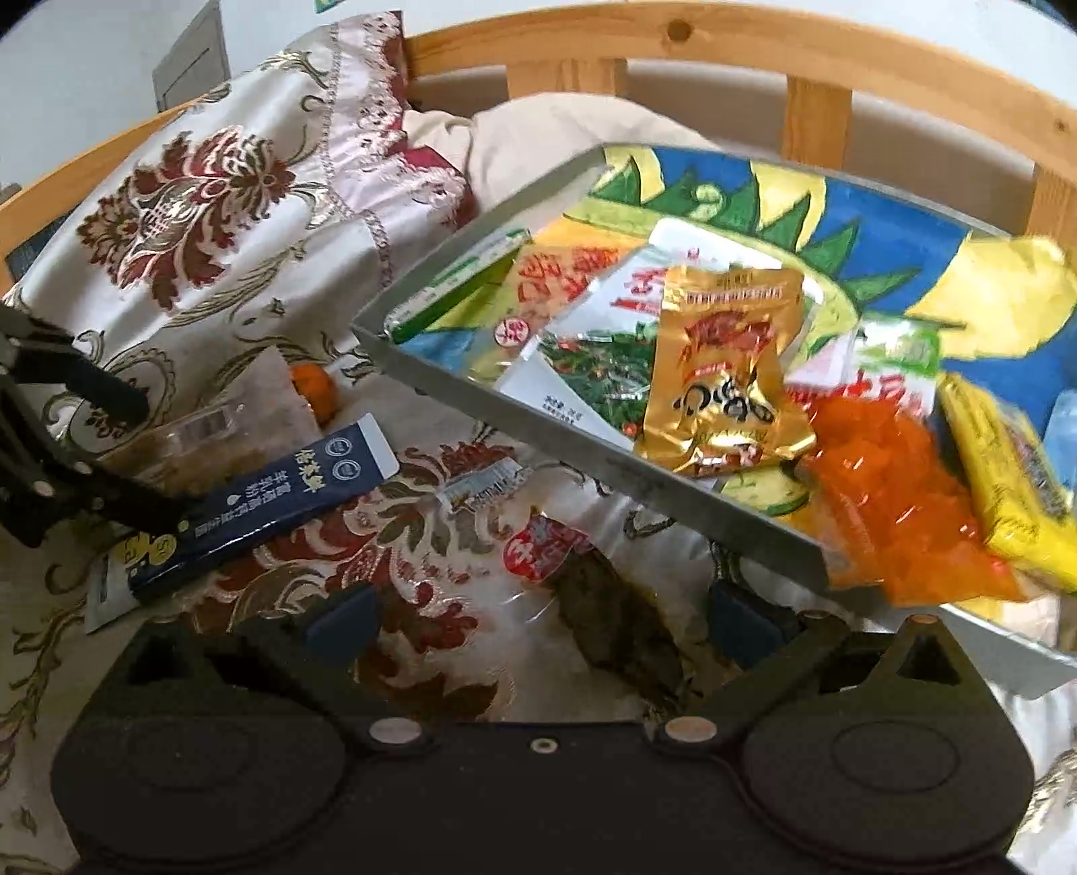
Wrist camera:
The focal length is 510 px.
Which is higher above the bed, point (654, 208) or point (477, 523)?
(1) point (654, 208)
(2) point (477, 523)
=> (1)
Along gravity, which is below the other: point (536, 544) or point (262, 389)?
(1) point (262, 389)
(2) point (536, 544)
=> (2)
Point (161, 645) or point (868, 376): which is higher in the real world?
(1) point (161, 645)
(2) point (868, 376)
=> (1)
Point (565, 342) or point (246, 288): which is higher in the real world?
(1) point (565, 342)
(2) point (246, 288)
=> (2)
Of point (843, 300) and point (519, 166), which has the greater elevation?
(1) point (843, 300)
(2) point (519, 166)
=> (2)
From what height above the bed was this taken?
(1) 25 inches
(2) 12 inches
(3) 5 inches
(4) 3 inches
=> (3)
